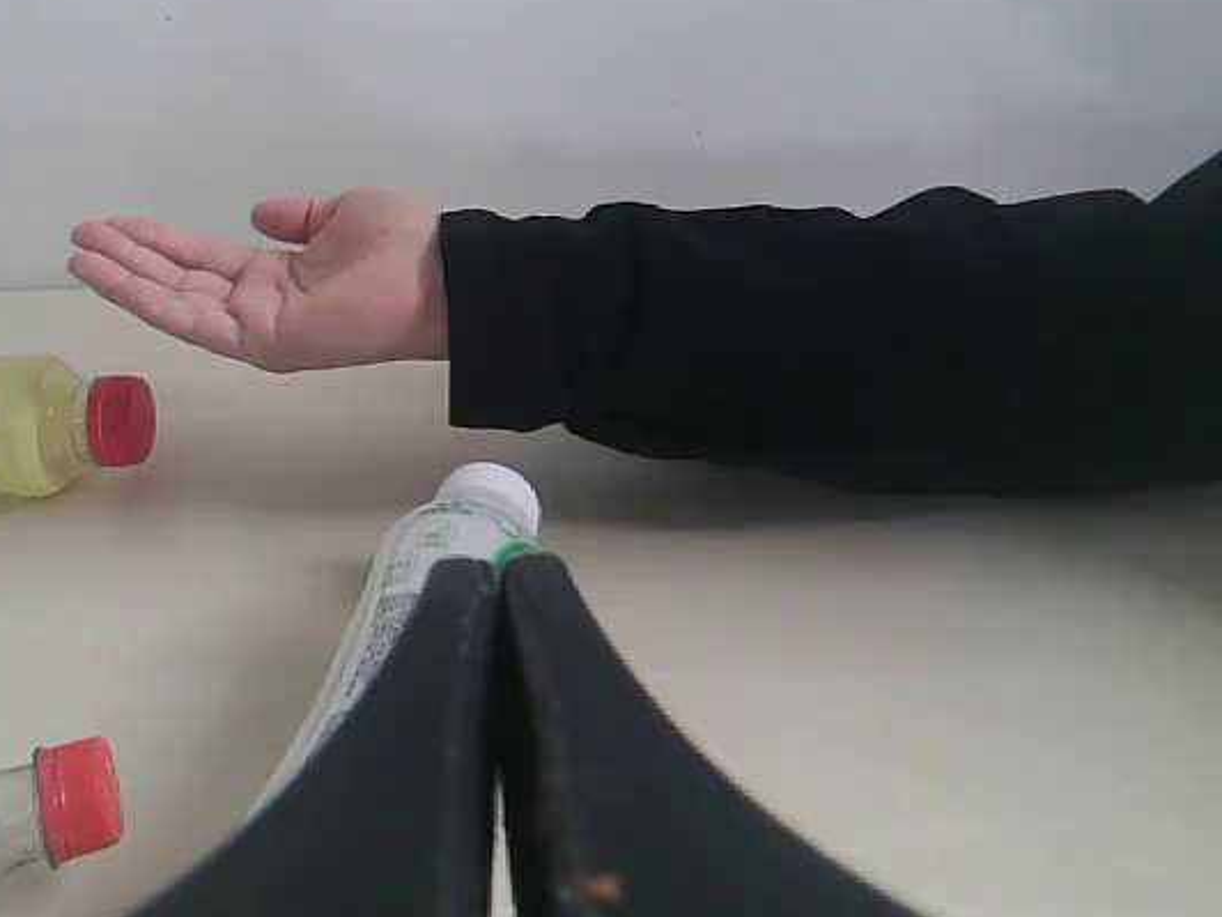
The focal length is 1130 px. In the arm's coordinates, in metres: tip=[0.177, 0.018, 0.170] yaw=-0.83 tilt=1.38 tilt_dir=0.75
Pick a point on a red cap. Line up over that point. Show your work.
Red cap: at (76, 773)
Spot straight below the gripper: below the image
Error right in the image ≈ -0.115 m
Error up in the image ≈ 0.111 m
Image right, in the arm's axes = (cos(yaw), sin(yaw)) = (cos(-0.83), sin(-0.83)) = (0.675, -0.738)
Image up, in the arm's axes = (-sin(yaw), cos(yaw)) = (0.738, 0.675)
Move = error right · image right + error up · image up = -0.115 · (0.675, -0.738) + 0.111 · (0.738, 0.675) = (0.004, 0.160) m
Goal = tip + move = (0.177, 0.018) + (0.004, 0.160) = (0.181, 0.178) m
Length of the move = √(0.004² + 0.160²) = 0.160 m
Lined up before the move (within 0.02 m)? 0.160 ≥ 0.02, so no
